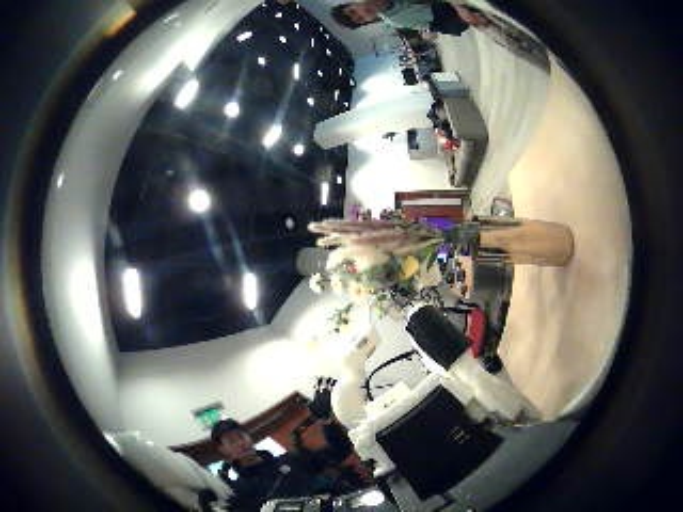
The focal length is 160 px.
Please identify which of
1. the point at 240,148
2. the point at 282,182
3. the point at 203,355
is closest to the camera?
the point at 203,355

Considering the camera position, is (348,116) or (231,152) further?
(348,116)

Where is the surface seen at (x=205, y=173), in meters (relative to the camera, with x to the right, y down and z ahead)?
(-2.023, -1.211, 1.895)

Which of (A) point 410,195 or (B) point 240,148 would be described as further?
(A) point 410,195

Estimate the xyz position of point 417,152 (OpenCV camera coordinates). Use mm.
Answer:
(2113, -2620, 3551)

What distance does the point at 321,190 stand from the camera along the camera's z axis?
4.099 metres

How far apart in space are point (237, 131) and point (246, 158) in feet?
1.829

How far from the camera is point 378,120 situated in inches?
111.21

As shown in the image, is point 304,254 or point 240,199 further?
point 304,254

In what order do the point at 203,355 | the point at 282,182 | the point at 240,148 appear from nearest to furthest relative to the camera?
the point at 203,355 → the point at 240,148 → the point at 282,182

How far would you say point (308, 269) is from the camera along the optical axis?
366.9 cm

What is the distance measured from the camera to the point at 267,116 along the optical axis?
2481 millimetres

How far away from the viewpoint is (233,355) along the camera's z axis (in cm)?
187.9

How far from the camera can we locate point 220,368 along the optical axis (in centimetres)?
153.0

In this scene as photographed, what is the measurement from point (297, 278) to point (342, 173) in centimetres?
337.1

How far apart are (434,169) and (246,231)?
4694mm

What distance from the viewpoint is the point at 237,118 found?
2.029 metres

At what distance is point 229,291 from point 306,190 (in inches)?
107.49

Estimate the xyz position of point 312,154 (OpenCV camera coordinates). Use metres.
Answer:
(-0.609, -2.459, 3.679)

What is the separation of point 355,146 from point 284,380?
6034 millimetres

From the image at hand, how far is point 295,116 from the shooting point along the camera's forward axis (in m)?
3.017

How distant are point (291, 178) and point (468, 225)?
3650 millimetres

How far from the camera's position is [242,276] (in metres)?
2.680
